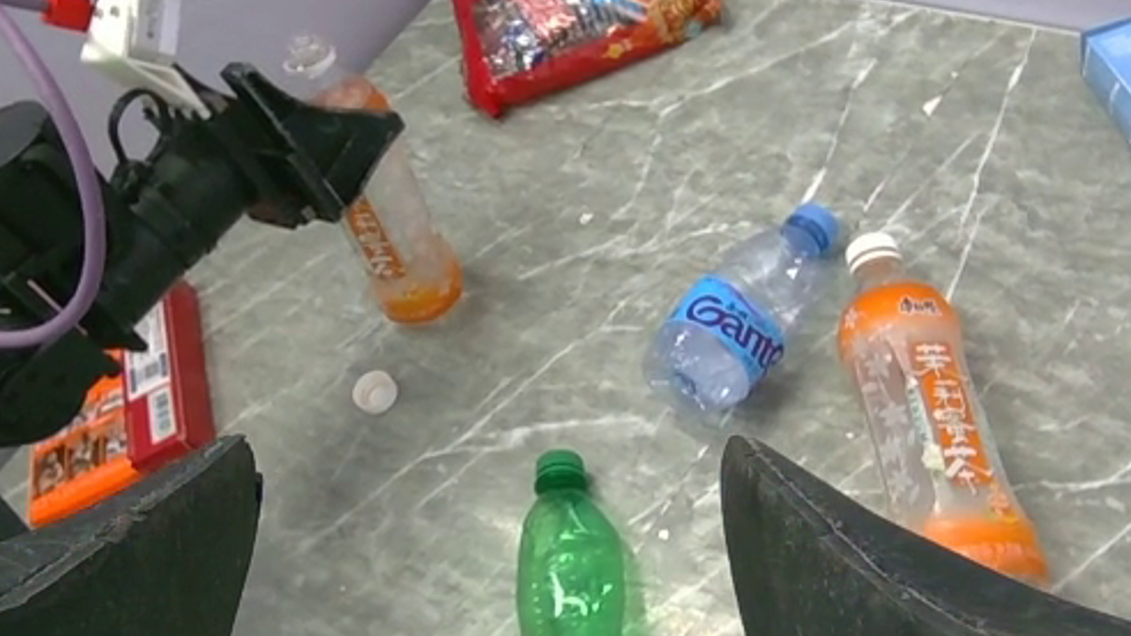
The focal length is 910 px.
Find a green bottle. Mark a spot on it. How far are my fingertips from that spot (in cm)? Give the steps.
Where the fingertips would meet: at (484, 460), depth: about 14.9 cm
Green bottle: at (574, 595), depth: about 47.3 cm
Forward = object depth - fingertip depth = 47.3 - 14.9 = 32.4 cm
Right of the fingertips: about 3.5 cm
Down from the fingertips: about 11.1 cm
Distance = sqrt(forward^2 + right^2 + down^2) = sqrt(32.4^2 + 3.5^2 + 11.1^2) = 34.4 cm
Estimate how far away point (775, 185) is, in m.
0.636
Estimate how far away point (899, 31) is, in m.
0.673
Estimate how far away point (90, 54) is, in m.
0.446
